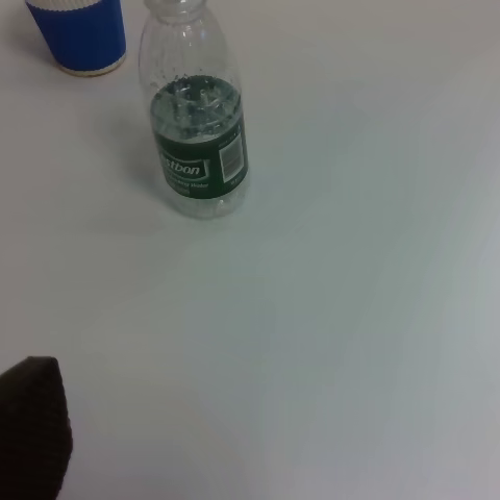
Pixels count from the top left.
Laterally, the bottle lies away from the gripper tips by seven centimetres left.
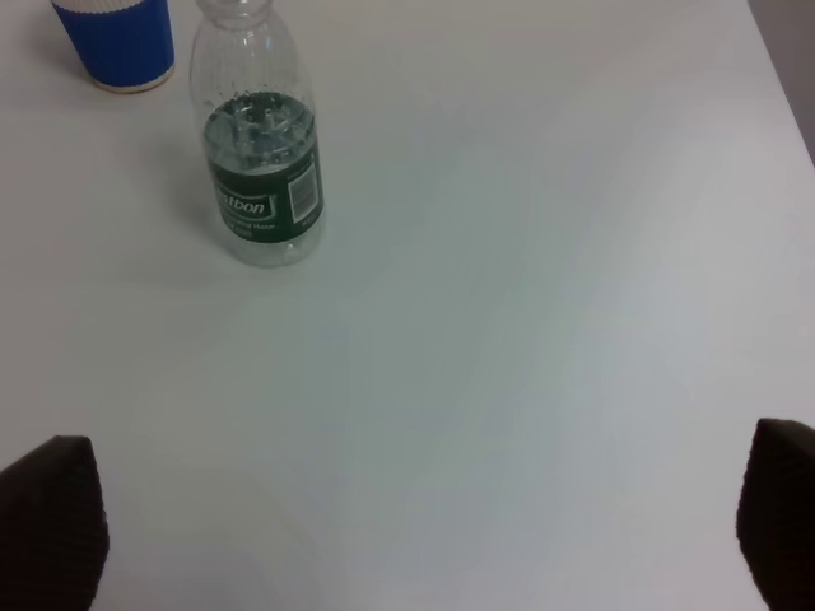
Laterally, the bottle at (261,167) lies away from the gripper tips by seven centimetres left.
